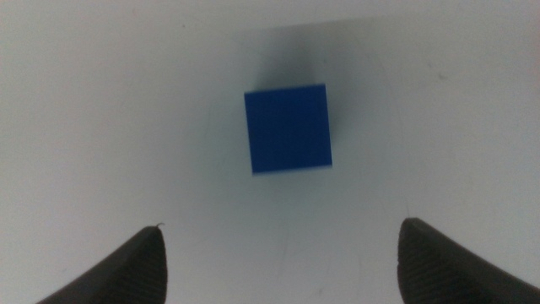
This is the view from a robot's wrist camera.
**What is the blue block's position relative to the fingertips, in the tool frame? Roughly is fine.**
right: 1cm, up: 1cm, forward: 13cm

